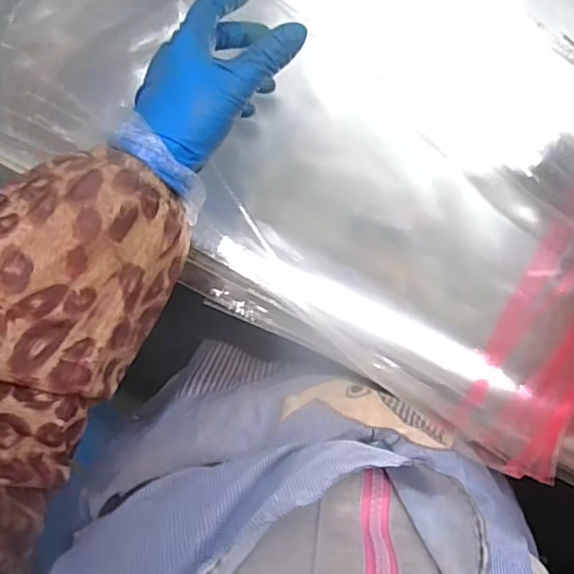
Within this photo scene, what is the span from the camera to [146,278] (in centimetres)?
33.2

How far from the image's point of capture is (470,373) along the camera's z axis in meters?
0.438

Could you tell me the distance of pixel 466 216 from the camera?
434 millimetres

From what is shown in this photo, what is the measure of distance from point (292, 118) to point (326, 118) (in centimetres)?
2.6

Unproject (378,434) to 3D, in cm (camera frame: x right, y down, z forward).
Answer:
(5.9, 9.2, 35.3)

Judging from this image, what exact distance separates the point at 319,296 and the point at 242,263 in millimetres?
65

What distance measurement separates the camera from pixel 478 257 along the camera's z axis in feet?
1.435

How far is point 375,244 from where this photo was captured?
44.3 cm

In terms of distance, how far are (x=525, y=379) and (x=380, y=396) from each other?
144 millimetres

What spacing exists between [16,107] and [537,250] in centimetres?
40.7

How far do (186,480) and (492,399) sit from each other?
0.843 ft

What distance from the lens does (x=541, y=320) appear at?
17.18 inches

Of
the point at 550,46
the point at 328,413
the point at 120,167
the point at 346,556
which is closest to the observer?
the point at 346,556

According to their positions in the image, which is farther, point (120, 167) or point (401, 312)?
point (401, 312)

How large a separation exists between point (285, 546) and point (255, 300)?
246mm

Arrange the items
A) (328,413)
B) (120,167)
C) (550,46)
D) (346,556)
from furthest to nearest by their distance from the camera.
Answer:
(550,46) > (328,413) > (120,167) > (346,556)

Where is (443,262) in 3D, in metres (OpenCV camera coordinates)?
(0.127, -0.019, 0.439)

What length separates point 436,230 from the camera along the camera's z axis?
0.436 metres

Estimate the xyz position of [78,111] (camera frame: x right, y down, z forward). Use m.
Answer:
(-0.147, -0.130, 0.457)

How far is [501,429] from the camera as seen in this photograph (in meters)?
0.426

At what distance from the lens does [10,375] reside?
0.302 m

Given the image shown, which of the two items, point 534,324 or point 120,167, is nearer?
point 120,167
